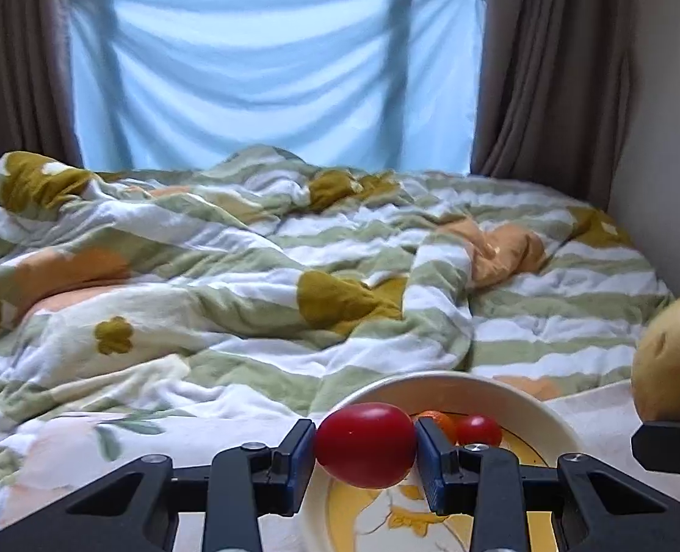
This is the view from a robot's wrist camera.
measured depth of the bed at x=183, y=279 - 75.2 cm.
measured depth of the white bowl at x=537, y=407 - 29.2 cm.
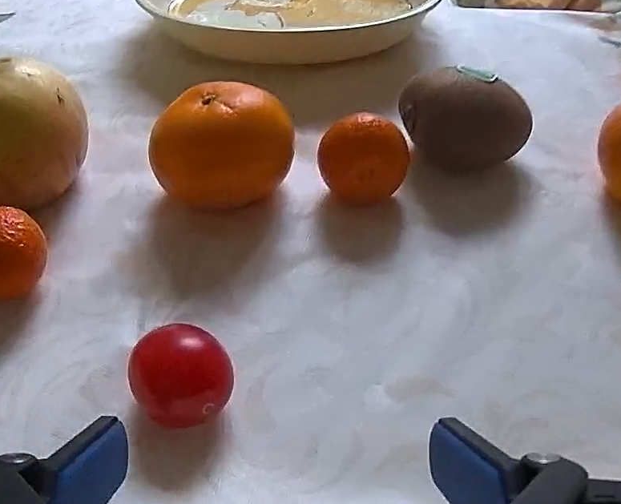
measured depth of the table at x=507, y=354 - 19.5 cm.
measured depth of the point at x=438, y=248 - 22.9 cm.
